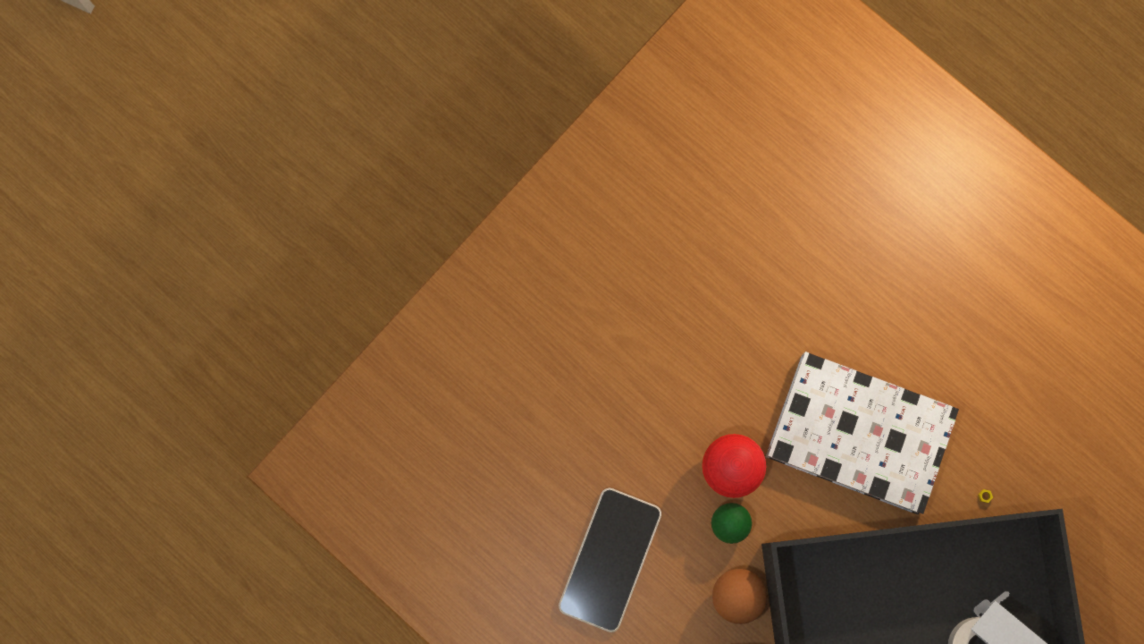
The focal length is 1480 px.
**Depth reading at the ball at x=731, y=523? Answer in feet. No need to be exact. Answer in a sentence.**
The range from the camera to the ball at x=731, y=523 is 5 feet.

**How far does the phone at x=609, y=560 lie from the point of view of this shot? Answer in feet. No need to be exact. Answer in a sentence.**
Measured from the camera, the phone at x=609, y=560 is 5 feet away.

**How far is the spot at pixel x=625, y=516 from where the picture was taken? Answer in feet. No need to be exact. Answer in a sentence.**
The spot at pixel x=625, y=516 lies at roughly 5 feet from the camera.

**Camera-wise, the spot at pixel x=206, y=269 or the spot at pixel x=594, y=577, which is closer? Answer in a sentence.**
Weighing the spot at pixel x=206, y=269 against the spot at pixel x=594, y=577 for camera distance, the nearer is the spot at pixel x=594, y=577.

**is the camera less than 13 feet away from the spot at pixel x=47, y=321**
Yep

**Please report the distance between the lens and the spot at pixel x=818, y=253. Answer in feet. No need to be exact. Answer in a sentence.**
The picture puts the spot at pixel x=818, y=253 at a depth of 5 feet.

